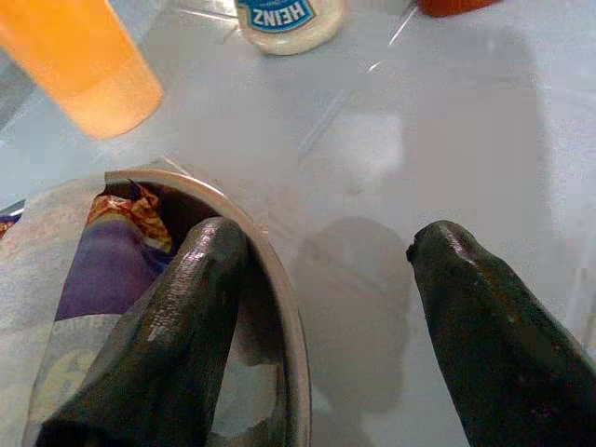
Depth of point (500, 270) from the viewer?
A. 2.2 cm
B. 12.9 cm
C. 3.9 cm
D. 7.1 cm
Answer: D
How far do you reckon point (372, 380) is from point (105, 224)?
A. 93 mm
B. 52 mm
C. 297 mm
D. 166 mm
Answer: A
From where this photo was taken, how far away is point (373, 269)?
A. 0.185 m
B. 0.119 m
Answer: B
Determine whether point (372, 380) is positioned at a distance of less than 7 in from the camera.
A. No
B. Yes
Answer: B
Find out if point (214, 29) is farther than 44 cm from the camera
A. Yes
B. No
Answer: B
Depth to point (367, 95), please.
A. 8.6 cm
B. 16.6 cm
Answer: B
